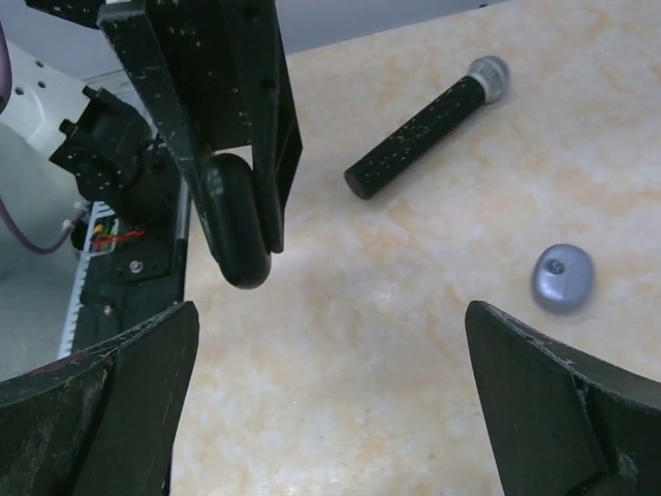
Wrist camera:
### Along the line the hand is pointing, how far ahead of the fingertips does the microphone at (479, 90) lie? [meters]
0.380

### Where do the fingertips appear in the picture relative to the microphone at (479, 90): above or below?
Below

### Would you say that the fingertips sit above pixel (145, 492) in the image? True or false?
True

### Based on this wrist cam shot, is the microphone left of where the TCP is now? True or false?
False

